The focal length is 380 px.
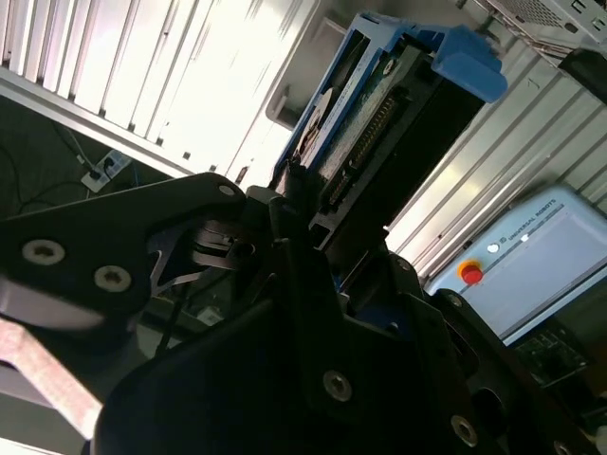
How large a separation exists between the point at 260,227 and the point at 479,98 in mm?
71

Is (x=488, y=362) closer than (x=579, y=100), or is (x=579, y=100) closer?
(x=488, y=362)

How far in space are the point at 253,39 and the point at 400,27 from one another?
1.203 feet

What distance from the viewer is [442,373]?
79 mm

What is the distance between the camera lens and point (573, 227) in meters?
0.549

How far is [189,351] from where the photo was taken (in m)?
0.066

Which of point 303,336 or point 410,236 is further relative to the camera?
point 410,236

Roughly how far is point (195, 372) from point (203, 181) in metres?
0.059

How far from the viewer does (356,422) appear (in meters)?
0.061

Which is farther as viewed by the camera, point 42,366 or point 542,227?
point 542,227

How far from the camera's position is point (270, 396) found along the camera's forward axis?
0.065 meters

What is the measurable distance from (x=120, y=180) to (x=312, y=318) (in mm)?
1563

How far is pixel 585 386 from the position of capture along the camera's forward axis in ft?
6.589

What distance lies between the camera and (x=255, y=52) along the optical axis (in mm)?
454

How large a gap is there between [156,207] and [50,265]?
0.095 feet

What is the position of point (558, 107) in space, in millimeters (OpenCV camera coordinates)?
(334, -154, 485)

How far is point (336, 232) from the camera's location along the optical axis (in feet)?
0.410

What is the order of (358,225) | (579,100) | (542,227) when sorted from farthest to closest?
(542,227), (579,100), (358,225)

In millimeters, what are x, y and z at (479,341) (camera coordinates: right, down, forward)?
(50, 33, 105)

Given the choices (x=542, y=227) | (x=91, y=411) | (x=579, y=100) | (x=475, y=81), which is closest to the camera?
(x=91, y=411)

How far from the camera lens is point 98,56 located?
1.505 feet

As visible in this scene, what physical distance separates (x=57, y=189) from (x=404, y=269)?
1.713 m

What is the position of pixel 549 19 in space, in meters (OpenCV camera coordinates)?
(0.207, -0.172, 0.310)
